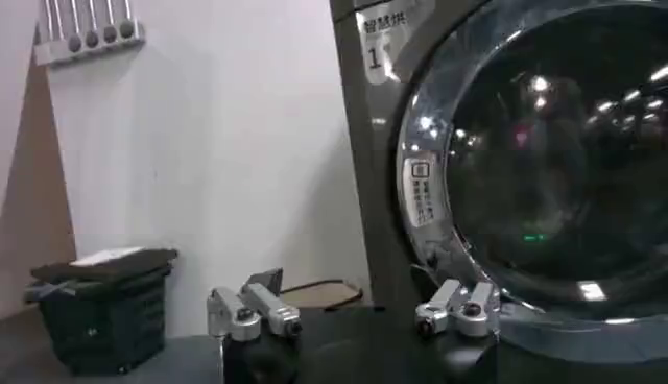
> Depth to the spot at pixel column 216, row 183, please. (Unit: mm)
approx. 1518 millimeters
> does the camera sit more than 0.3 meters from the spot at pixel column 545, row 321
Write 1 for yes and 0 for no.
1
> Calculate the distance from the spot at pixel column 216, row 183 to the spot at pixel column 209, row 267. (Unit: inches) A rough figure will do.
approx. 15 inches
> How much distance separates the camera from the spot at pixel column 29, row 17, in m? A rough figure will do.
approx. 1.20 meters
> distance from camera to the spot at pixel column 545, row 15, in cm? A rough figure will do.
approx. 44 centimeters
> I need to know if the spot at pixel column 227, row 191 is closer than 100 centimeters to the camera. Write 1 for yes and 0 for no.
0
